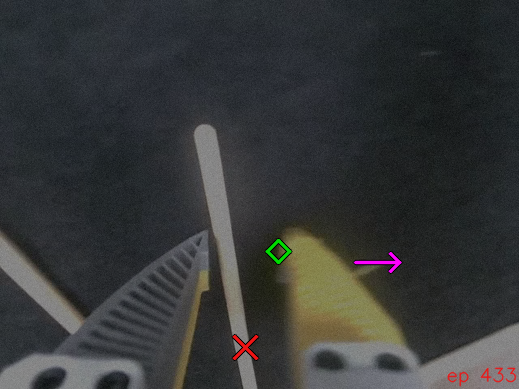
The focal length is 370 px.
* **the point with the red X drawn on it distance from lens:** 0.166 meters
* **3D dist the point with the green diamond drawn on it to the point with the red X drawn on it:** 0.057 meters
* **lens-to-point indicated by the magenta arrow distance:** 0.141 meters
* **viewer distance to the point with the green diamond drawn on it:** 0.137 meters
